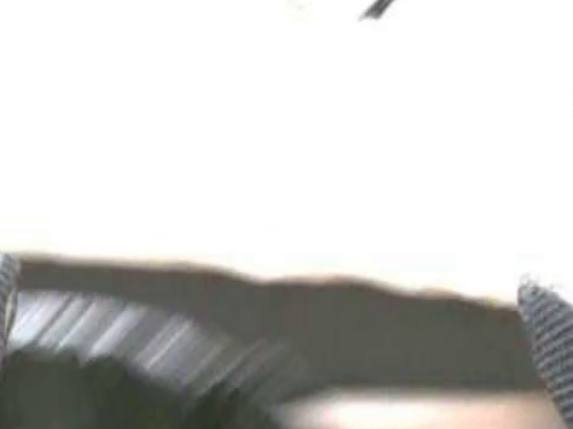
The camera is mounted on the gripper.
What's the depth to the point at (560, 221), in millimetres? roughly 858 millimetres
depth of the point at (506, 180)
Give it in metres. roughly 0.807 metres
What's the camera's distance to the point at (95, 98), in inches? roughly 22.3 inches
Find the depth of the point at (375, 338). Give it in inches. roughly 30.6 inches
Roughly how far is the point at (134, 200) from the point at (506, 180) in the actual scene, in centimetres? roughly 48.7 centimetres
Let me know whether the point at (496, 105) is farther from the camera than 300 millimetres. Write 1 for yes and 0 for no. 1
